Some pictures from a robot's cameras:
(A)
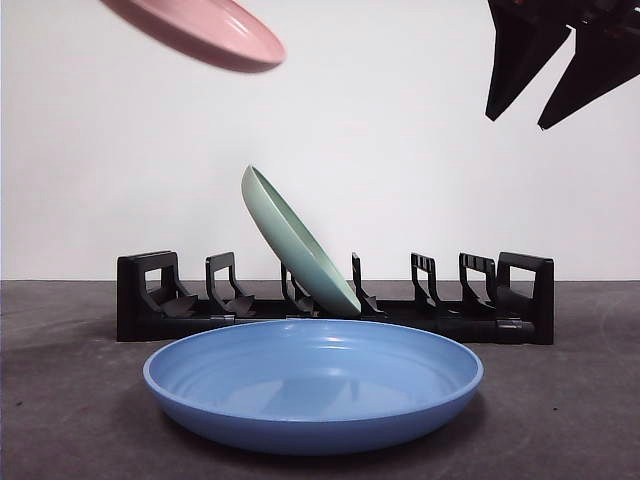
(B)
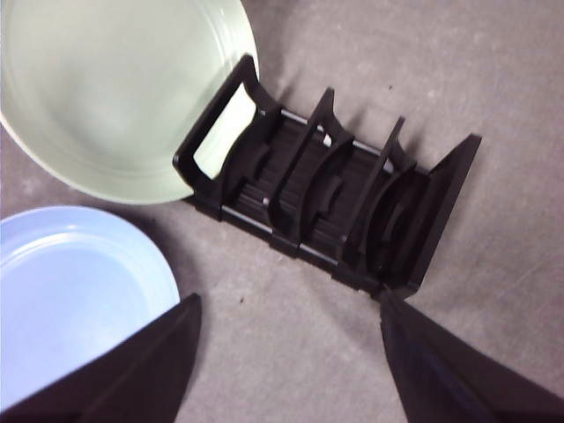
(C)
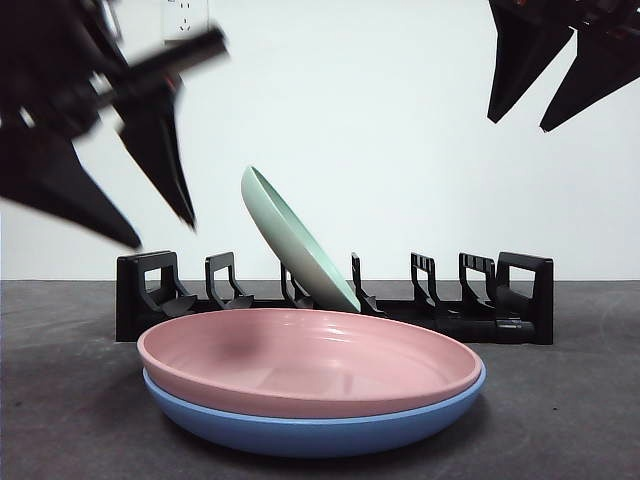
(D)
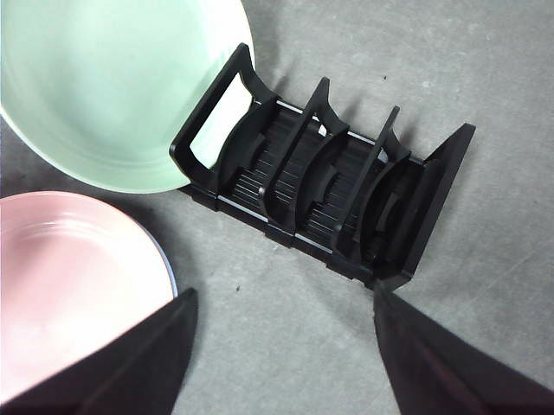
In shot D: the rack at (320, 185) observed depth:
32 cm.
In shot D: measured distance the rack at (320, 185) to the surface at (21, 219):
24 cm.
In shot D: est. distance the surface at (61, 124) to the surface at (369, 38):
29 cm.
